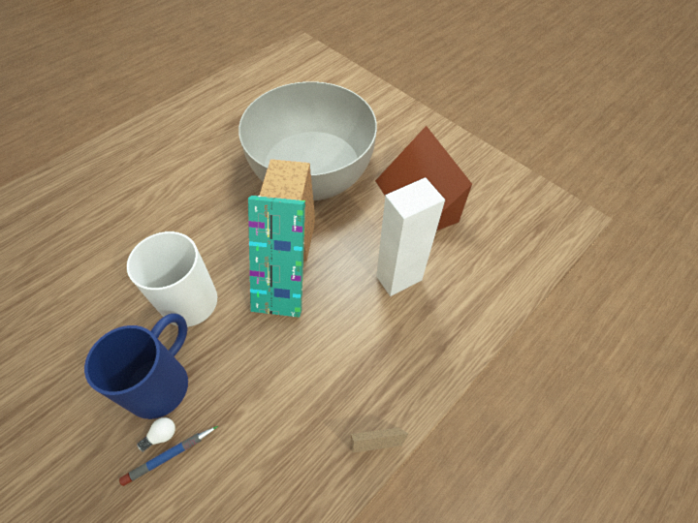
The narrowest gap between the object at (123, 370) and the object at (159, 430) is 0.6 centimetres.
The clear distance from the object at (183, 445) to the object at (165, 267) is 12.9 centimetres.
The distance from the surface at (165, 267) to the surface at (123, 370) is 12.8 centimetres.
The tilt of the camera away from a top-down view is 32°.
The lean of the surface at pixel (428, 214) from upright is 0°.
